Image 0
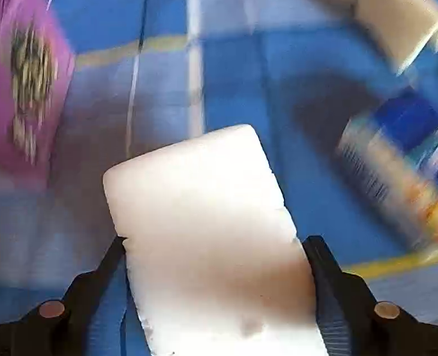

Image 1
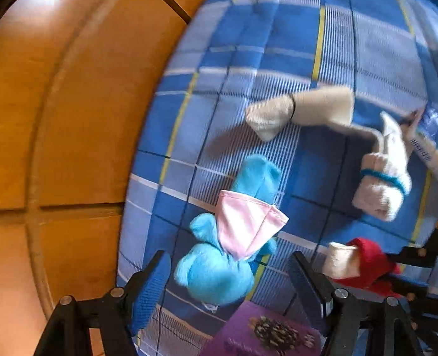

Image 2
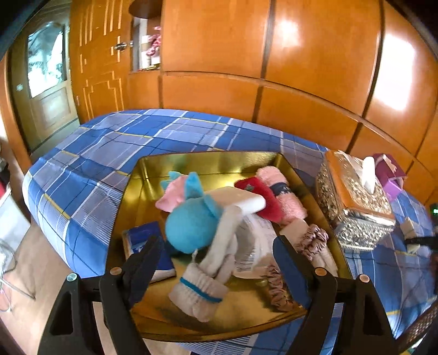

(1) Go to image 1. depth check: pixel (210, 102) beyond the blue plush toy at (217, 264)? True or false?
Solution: True
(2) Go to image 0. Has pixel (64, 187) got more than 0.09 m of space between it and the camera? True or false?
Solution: True
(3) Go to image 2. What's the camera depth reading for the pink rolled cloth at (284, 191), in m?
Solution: 0.258
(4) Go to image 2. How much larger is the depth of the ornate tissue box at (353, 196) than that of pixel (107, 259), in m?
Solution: 0.029
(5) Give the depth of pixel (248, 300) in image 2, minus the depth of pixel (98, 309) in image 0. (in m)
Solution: 0.091
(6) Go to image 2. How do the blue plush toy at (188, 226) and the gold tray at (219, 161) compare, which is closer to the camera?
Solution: blue plush toy
